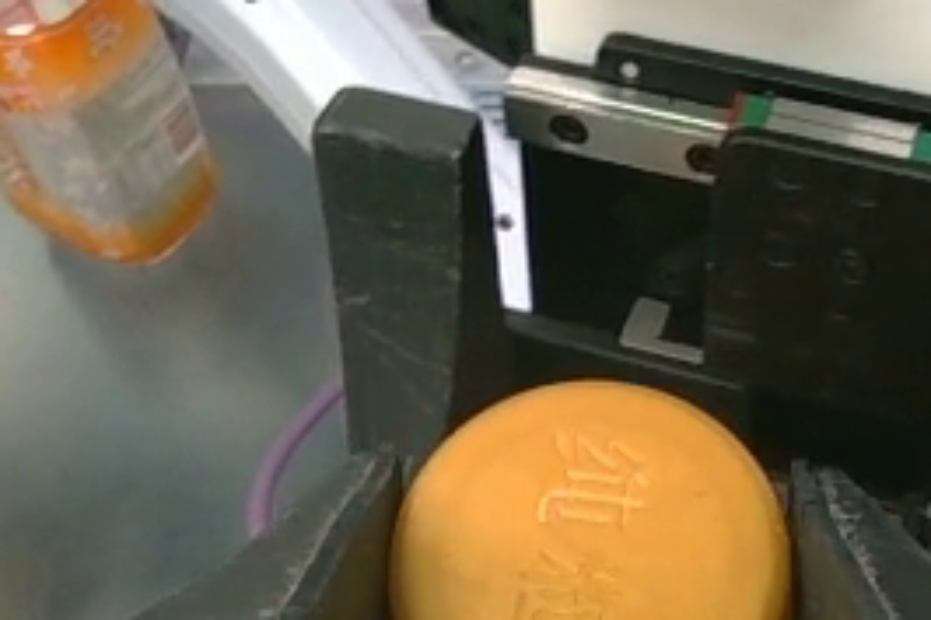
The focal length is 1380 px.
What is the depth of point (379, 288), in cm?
18.8
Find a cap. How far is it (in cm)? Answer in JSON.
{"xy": [589, 558], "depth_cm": 12.6}
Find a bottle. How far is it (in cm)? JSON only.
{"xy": [57, 64], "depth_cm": 56.6}
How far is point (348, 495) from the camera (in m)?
0.128
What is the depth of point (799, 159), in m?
0.173
